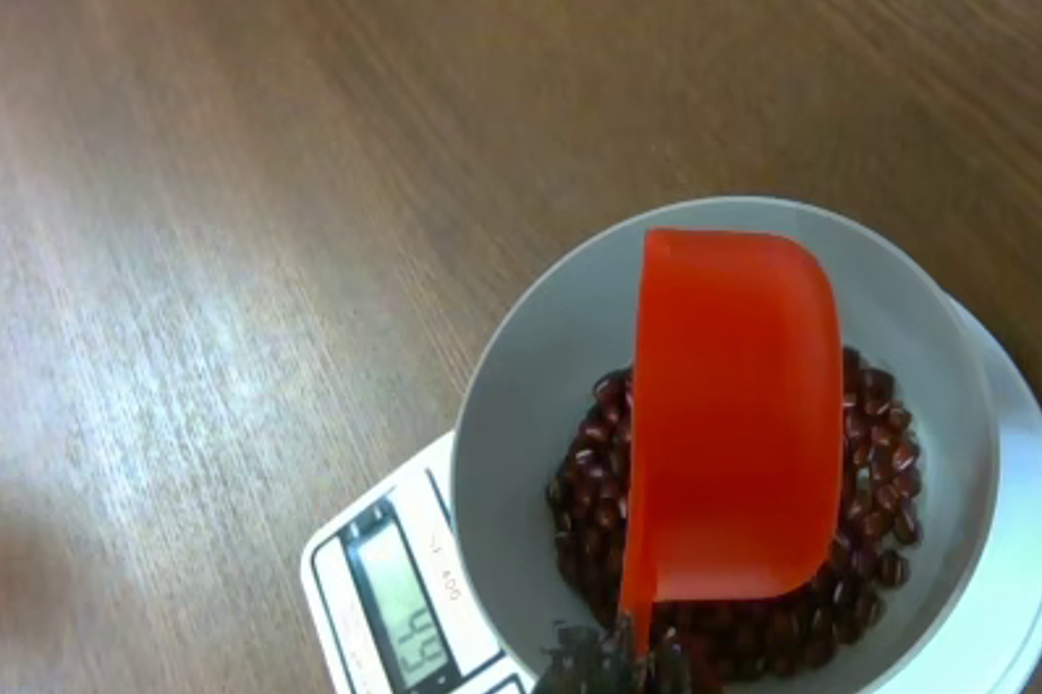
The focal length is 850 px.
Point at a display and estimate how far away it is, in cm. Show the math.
Location: (396, 587)
Opposite edges: (377, 533), (427, 677)
Apparent size = sqrt((427 - 377)**2 + (677 - 533)**2) = 152 px
Real size ~ 4.9 cm
Distance = focal length * real size / apparent size = 850 * 4.9 / 152 = 27.4 cm
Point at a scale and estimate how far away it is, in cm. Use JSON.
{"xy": [430, 684], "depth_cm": 25.4}
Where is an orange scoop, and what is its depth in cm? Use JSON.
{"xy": [734, 504], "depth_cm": 10.1}
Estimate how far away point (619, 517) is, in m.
0.214
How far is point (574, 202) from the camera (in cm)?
32.5
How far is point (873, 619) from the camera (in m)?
0.190
